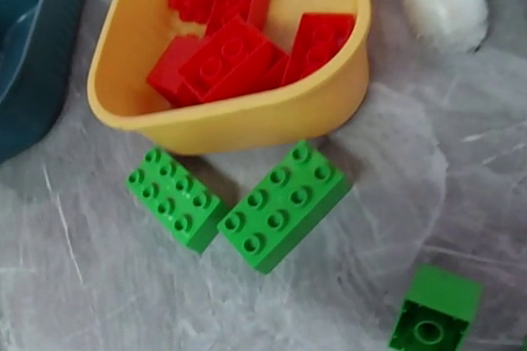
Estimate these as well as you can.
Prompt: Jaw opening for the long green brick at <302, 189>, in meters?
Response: 0.035

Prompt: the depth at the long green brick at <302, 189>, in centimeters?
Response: 20.5

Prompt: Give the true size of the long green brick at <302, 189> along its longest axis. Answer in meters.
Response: 0.062

